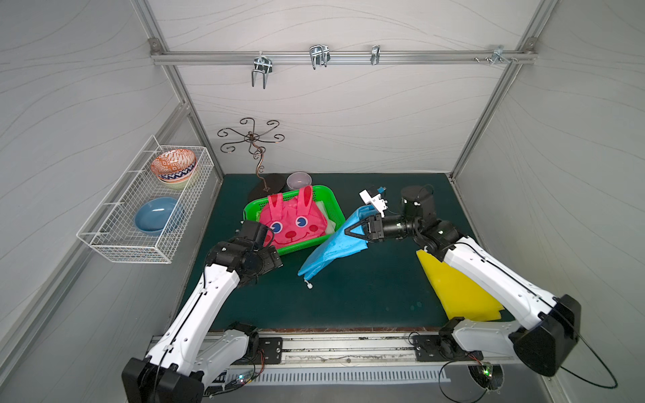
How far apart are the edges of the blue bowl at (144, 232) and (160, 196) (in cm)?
9.9
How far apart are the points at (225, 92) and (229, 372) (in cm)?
94.3
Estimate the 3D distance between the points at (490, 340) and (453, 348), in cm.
14.8
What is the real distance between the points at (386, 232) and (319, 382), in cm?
48.7
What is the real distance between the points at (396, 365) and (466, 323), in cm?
25.0
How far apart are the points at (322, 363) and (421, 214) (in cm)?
54.3
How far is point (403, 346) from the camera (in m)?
0.768
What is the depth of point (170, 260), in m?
0.603
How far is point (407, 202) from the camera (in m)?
0.567
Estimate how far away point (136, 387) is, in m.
0.375
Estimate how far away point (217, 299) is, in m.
0.466
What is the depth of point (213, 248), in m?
0.539
